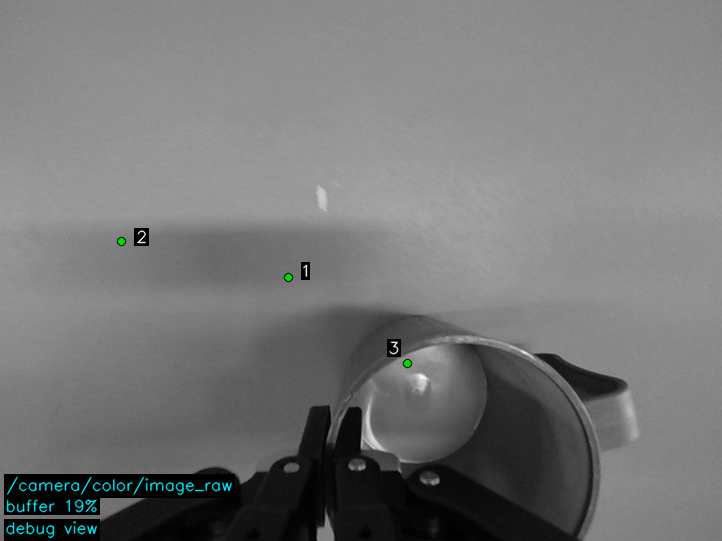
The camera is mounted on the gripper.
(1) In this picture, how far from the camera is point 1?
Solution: About 8.5 inches.
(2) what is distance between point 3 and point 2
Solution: approx 5.9 inches
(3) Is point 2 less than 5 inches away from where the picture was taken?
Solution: No
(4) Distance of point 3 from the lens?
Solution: The depth is 8.1 inches.
